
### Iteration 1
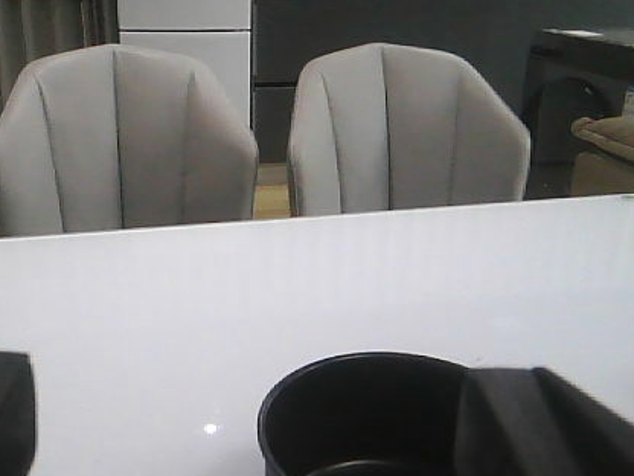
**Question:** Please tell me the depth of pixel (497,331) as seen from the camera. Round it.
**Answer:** It's 0.73 m away.


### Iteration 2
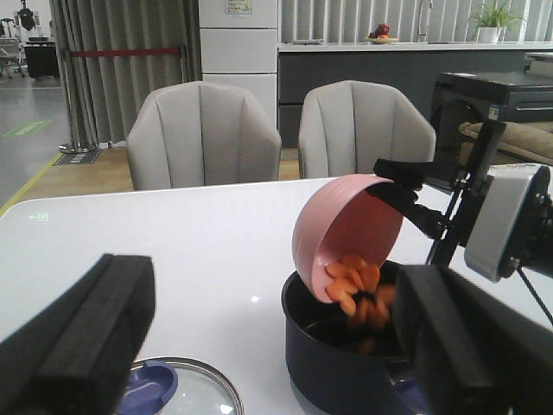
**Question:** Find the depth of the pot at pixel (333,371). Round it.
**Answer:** Around 0.37 m.

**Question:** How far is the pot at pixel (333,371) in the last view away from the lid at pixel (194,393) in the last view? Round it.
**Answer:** It's about 0.15 m.

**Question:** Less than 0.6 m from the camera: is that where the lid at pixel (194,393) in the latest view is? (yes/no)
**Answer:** Yes.

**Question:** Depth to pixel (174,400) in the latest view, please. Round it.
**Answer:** The camera is 0.42 m from pixel (174,400) in the latest view.

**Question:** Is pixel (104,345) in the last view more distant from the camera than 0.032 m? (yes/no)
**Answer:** Yes.

